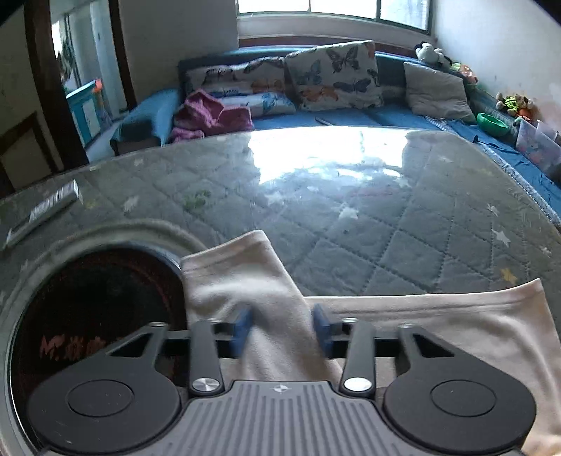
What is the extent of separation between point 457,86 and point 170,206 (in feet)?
7.530

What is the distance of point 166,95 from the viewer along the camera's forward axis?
1200mm

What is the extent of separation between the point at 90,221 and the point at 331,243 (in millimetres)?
290

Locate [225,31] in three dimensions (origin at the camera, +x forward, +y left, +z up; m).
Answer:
(1.284, 0.387, 1.453)

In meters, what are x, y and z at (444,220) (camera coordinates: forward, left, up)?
(0.243, -0.175, 0.028)

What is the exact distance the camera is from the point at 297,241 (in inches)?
8.89

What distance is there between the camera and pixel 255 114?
1.290 metres

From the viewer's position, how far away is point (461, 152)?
36.6 cm

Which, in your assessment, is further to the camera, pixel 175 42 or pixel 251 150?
pixel 175 42

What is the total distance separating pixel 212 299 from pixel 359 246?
0.425 ft

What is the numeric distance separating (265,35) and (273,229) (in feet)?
7.783

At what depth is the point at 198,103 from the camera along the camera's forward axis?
1179 mm

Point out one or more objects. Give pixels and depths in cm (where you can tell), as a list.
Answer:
- dark round inset (95, 309): 18.4 cm
- blue sofa (351, 116): 136.6 cm
- remote control (42, 212)
- pink cloth (210, 114): 116.6 cm

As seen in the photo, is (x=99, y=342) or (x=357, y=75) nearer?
(x=99, y=342)

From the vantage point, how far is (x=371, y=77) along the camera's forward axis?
142.8cm

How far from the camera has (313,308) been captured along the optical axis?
0.577 feet

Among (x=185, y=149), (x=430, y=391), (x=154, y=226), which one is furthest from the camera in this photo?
(x=185, y=149)

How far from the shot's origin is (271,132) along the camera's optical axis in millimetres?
390
